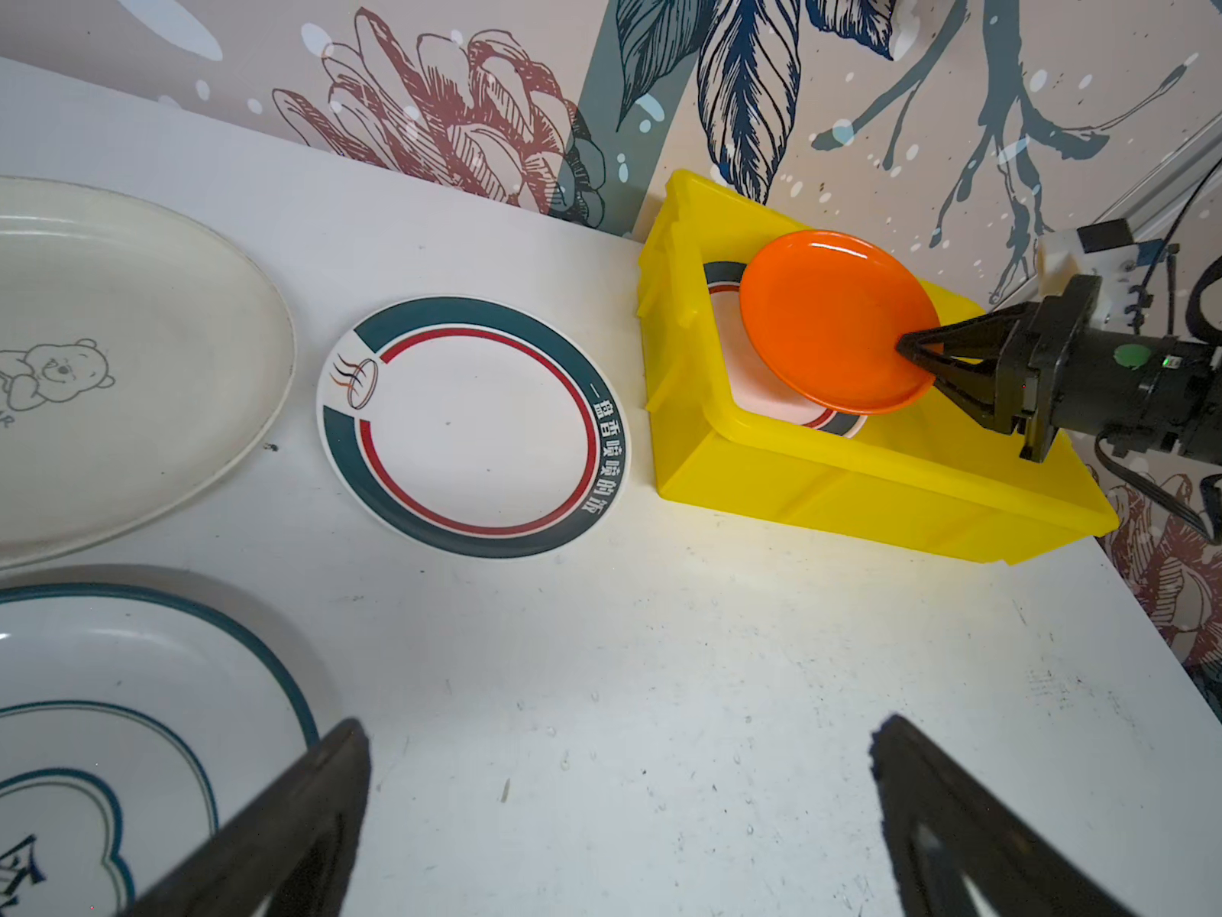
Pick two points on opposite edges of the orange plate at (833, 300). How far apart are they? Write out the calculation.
Physical span ≈ 15.2 cm
Opposite edges: (763, 249), (921, 395)
Span in the image = sqrt((921 - 763)^2 + (395 - 249)^2) = 215 px
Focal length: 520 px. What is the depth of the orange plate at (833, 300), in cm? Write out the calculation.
Depth = focal length * physical span / span in the image = 520 * 15.2 / 215 = 36.8 cm
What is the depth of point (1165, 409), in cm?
27.1
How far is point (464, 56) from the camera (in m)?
0.388
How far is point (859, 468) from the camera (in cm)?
30.4
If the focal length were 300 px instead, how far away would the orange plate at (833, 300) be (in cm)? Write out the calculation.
Depth = focal length * physical span / span in the image = 300 * 15.2 / 215 = 21.2 cm
